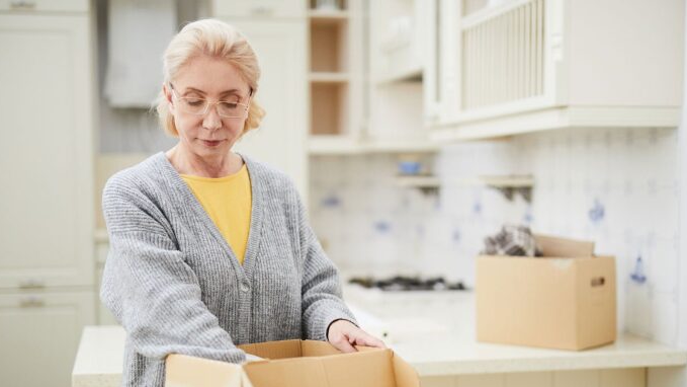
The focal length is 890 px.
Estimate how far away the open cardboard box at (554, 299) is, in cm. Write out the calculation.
Edge pixels: (475, 292), (616, 292)
True span ≈ 36.0 cm
Span in pixels = 616 − 475 = 141 px
Depth = focal length × true span ÷ span in pixels = 890 × 36.0 ÷ 141 = 227.2 cm
